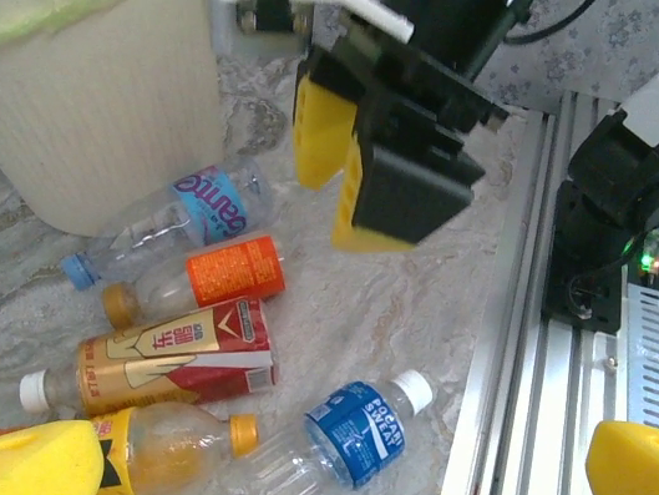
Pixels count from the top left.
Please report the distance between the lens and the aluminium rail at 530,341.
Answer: 17.3in from the camera.
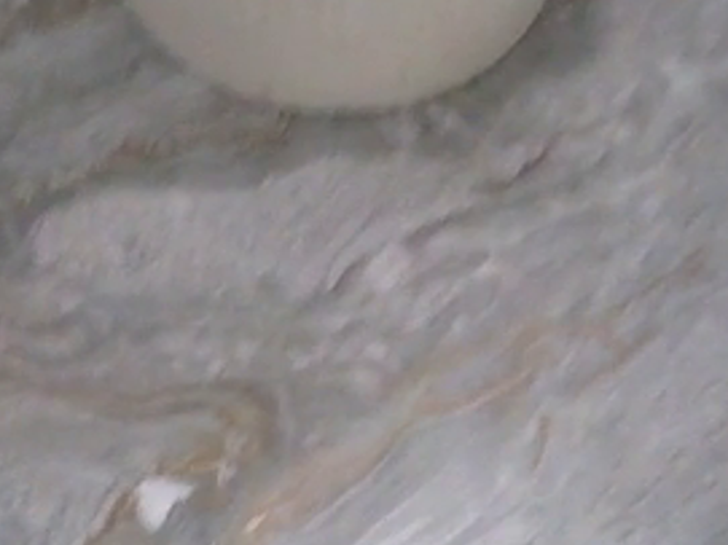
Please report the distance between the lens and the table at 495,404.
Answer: 16.8in from the camera.
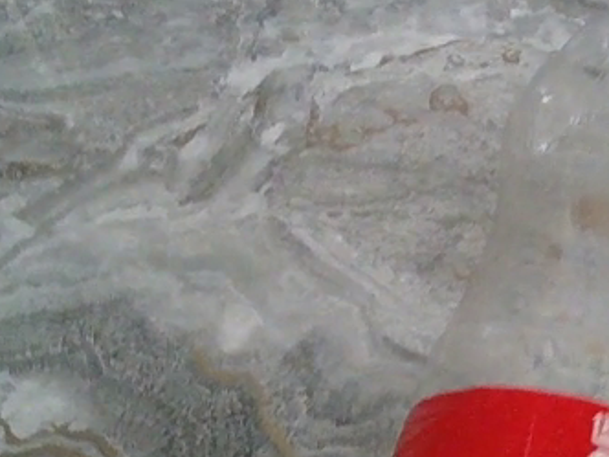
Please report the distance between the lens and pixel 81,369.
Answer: 7.7in from the camera.
